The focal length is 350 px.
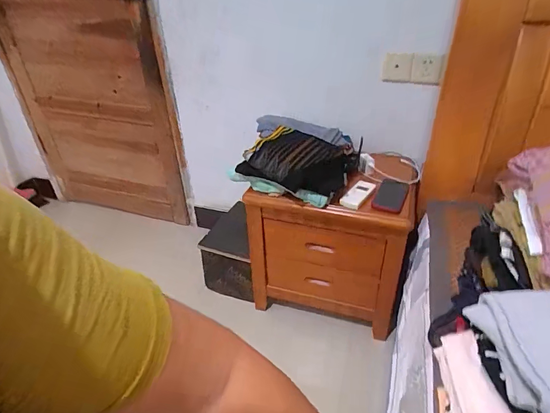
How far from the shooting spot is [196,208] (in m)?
1.74

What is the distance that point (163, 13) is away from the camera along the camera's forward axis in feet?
5.06

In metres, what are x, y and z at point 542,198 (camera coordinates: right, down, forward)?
(0.350, -0.011, 0.449)

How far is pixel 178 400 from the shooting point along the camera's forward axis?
10.26 inches

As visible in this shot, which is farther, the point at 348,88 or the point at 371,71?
the point at 348,88

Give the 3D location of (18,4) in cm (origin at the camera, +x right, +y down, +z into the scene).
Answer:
(-106.4, -84.0, 152.3)

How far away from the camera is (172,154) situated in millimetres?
1722

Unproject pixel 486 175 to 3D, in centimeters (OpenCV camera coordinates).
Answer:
(54.8, -8.1, 89.3)

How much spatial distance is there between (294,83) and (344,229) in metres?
0.66

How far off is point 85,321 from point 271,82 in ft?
4.51

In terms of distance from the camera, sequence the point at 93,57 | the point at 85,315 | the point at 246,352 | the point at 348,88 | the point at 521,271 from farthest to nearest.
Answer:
the point at 93,57 > the point at 348,88 > the point at 521,271 > the point at 246,352 > the point at 85,315

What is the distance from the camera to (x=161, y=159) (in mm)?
1719

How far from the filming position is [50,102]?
1732 mm

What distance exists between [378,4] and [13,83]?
1788 millimetres

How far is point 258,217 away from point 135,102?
909 millimetres

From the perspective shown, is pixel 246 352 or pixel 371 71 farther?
pixel 371 71

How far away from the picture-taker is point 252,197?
42.50 inches

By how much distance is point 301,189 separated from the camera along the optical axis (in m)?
0.96

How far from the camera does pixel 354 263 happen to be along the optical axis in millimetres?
1062

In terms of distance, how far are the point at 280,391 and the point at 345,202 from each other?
0.70m

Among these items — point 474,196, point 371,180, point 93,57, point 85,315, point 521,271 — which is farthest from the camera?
point 93,57

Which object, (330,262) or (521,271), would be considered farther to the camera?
(330,262)

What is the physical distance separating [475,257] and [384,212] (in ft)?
1.08
